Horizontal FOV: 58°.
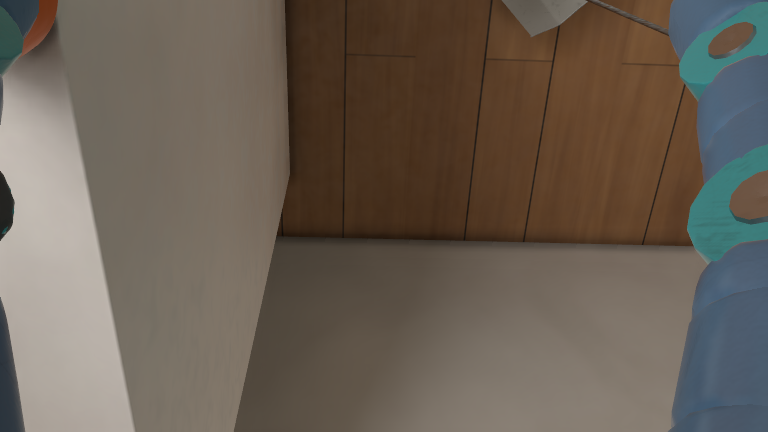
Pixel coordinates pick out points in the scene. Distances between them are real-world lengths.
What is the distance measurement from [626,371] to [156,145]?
0.938 meters

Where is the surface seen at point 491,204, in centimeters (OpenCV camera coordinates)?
(22.5, -2.4, 146.5)

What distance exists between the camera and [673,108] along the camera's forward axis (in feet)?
4.479

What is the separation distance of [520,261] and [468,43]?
1.504ft

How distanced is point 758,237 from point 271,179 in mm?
1085

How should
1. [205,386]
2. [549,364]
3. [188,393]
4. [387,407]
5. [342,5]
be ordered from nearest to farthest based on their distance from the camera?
[188,393] < [205,386] < [387,407] < [549,364] < [342,5]

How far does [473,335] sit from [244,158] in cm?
57.5

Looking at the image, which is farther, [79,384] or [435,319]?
[435,319]

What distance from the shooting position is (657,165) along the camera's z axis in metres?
1.427

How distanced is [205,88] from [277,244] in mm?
855

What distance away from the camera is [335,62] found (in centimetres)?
130.7

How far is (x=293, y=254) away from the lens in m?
1.435

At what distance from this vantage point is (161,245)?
0.503m

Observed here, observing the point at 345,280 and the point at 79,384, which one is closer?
the point at 79,384

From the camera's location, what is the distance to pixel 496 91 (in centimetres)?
134.1

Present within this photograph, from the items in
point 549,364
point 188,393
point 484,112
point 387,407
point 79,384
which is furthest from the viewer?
point 484,112

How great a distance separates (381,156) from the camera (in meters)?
1.405

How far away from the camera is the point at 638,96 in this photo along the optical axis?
1.352 m

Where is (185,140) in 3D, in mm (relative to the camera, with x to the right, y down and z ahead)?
(-160, -61, 564)

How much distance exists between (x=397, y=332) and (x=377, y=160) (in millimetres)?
365

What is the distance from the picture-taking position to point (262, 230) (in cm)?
103.2

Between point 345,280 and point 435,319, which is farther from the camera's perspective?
point 345,280

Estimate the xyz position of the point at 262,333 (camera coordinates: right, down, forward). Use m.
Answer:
(-0.211, 0.204, 1.216)
